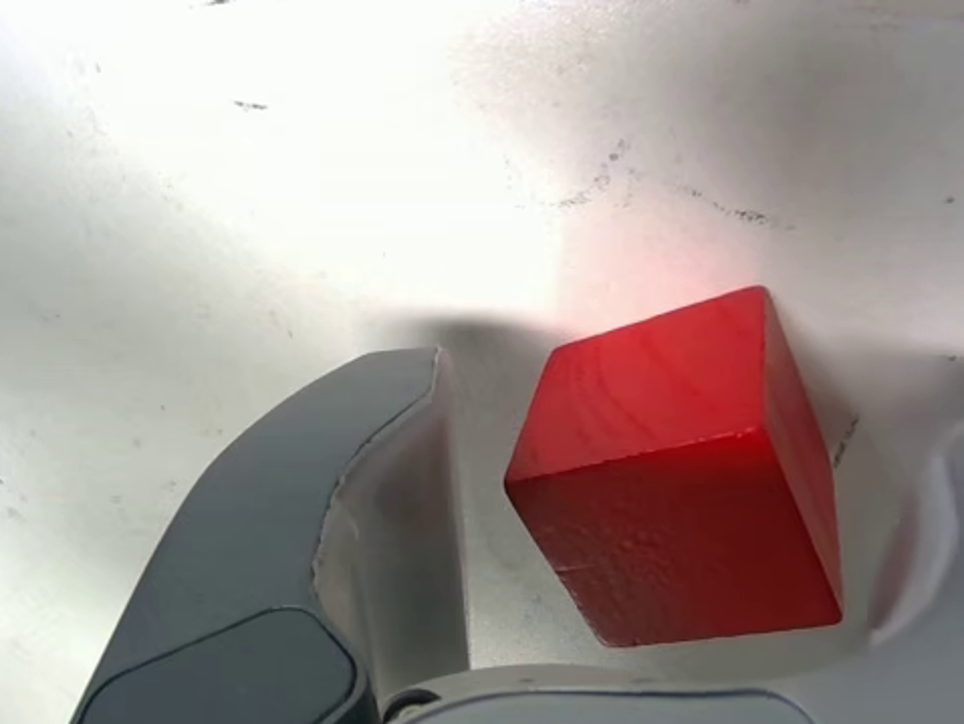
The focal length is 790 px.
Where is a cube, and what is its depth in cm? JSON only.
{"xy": [682, 472], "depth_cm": 10.7}
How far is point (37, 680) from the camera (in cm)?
32.3
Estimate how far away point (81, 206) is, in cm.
16.3
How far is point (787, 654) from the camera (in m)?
0.173
